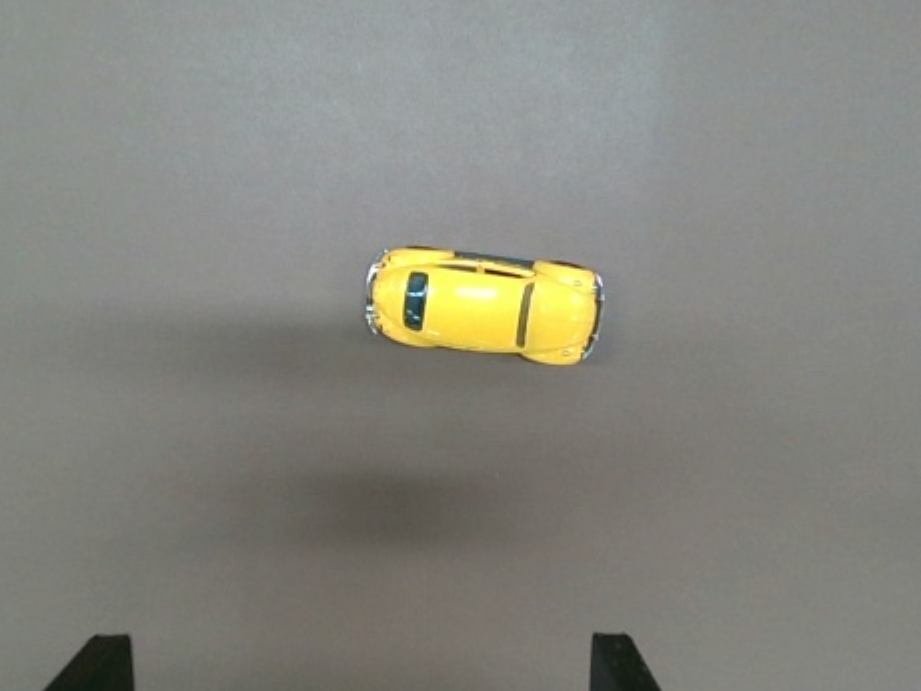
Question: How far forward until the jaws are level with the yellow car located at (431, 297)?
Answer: 19.1 centimetres

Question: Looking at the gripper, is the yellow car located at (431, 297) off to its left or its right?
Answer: Right

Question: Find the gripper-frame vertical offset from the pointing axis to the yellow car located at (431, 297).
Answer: Up: 7.3 centimetres

